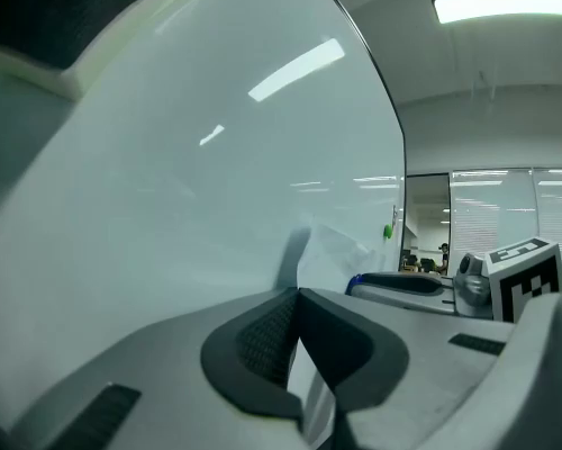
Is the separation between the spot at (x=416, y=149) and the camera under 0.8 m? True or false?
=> false
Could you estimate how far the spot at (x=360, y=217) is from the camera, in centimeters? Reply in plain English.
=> The camera is separated from the spot at (x=360, y=217) by 18.7 cm.
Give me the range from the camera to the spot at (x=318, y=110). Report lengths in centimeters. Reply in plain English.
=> Relative to the camera, the spot at (x=318, y=110) sits at a depth of 11.8 cm.
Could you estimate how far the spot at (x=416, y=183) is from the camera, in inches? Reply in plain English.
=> From where the picture was taken, the spot at (x=416, y=183) is about 83.5 in away.
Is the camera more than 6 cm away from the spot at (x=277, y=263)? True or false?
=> true
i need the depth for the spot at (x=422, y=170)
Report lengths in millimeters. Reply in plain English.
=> Relative to the camera, the spot at (x=422, y=170) sits at a depth of 1877 mm.
